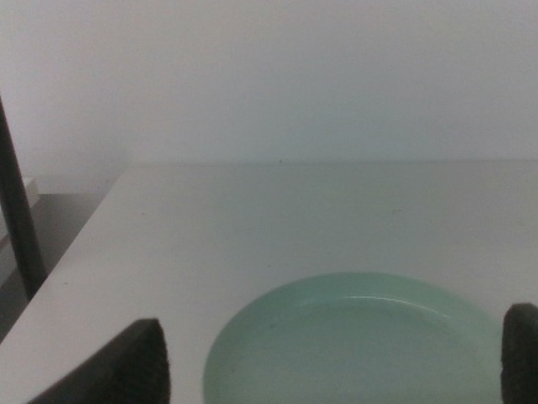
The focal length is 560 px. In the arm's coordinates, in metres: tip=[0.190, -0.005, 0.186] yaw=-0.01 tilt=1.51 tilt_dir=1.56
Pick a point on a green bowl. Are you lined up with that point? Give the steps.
Green bowl: pixel (354, 349)
Spot straight below the gripper: below the image
Offset right in the image ~ 0.018 m
Offset up in the image ~ 0.195 m
Image right, in the arm's axes = (cos(yaw), sin(yaw)) = (cos(-0.01), sin(-0.01)) = (1.000, -0.010)
Image up, in the arm's axes = (-sin(yaw), cos(yaw)) = (0.010, 1.000)
Move = offset right * image right + offset up * image up = 0.018 * (1.000, -0.010) + 0.195 * (0.010, 1.000) = (0.020, 0.195) m
New position = tip + move = (0.190, -0.005) + (0.020, 0.195) = (0.210, 0.190) m
Length of the move = sqrt(0.020**2 + 0.195**2) = 0.196 m
Lined up (within 0.02 m)? 0.196 >= 0.02, so no
